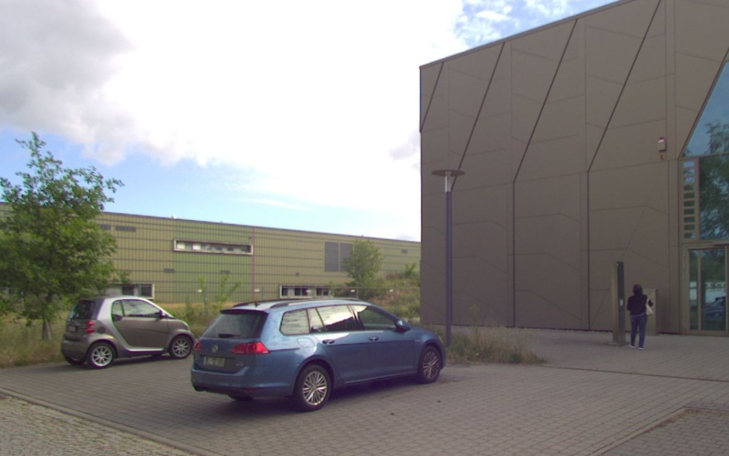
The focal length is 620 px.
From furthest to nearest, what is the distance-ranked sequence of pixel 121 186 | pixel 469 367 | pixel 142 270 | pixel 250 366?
pixel 142 270 → pixel 121 186 → pixel 469 367 → pixel 250 366

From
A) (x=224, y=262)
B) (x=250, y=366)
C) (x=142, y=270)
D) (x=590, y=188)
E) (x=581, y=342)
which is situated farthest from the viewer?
(x=224, y=262)

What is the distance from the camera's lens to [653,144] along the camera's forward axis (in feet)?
58.8

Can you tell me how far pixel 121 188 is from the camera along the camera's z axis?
1779 cm

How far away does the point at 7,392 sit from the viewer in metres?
11.2

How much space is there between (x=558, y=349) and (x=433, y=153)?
10.9 m

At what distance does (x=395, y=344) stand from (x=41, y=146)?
12394 mm

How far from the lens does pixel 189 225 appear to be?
76938mm

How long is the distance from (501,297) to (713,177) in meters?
27.8

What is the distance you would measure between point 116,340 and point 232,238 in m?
67.6

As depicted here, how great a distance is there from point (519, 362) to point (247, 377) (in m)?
6.30

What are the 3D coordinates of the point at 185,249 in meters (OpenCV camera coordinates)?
(-21.25, 2.68, 76.44)

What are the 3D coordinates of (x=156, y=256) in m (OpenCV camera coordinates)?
(-23.76, 3.32, 73.72)

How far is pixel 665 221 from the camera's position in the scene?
17409 millimetres

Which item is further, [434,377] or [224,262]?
[224,262]

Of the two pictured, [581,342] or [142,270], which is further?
[142,270]

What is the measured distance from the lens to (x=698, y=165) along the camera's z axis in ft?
55.7

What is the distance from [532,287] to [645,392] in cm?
1189

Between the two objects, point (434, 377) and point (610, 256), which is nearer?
point (434, 377)

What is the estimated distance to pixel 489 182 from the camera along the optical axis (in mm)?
22041

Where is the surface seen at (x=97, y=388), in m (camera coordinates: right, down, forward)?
(-4.71, 2.78, 11.21)

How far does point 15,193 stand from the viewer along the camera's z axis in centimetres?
1692

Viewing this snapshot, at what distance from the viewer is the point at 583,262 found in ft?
62.7
